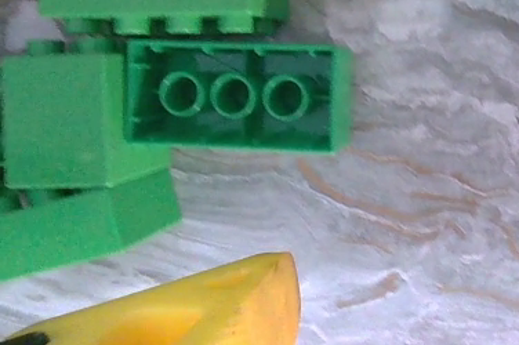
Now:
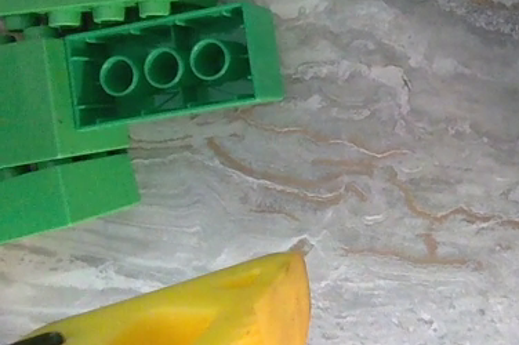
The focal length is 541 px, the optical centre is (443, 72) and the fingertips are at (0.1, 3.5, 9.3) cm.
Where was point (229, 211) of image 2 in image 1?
[316, 238]
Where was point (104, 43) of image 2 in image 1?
[170, 54]
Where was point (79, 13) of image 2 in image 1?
[150, 21]
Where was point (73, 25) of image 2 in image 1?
[141, 33]
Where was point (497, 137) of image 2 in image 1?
out of view
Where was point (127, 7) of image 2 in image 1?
[205, 19]
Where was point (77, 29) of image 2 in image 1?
[144, 37]
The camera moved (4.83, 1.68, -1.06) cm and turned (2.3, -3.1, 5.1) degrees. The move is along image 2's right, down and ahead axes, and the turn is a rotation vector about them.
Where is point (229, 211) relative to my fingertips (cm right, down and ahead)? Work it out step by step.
Match in image 1: (316, 238)
Lens distortion: small
With the camera's turn undone = (316, 238) rotated by (-2.3, 3.1, -5.1) degrees = (361, 270)
Parallax in x = 361 − 229 = 132 px
Pixels from centre = 361 − 443 = -82 px
Depth = (focal length × move right − pixels from centre × move ahead) / parallax = (541 × 4.83 − (-82) × (-1.06)) / 132 = (2613.03 − 86.92) / 132 = 2526.11 / 132 = 19.1 cm
Right of the camera = (x − centre x) × depth / focal length = (229 − 443) × 19.1 / 541 = -7.6 cm
Down from the camera = (y − centre y) × depth / focal length = (211 − 72) × 19.1 / 541 = 4.9 cm
Offset = (right, down, depth) − fingertips = (-7.6, 4.9, 19.1) − (0.1, 3.5, 9.3) = (-7.7, 1.4, 9.8) cm
Would closing now pinch that exact spot? no
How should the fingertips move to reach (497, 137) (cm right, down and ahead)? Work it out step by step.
Match in image 1: out of view, so can't triangulate
Depth ≈ 17.9 cm
Right of the camera = (x − centre x) × depth / focal length = (497 − 443) × 17.9 / 541 = 1.8 cm
Down from the camera = (y − centre y) × depth / focal length = (137 − 72) × 17.9 / 541 = 2.2 cm
Offset = (right, down, depth) − fingertips = (1.8, 2.2, 17.9) − (0.1, 3.5, 9.3) = (1.7, -1.3, 8.6) cm
Would closing now pinch that exact spot? no
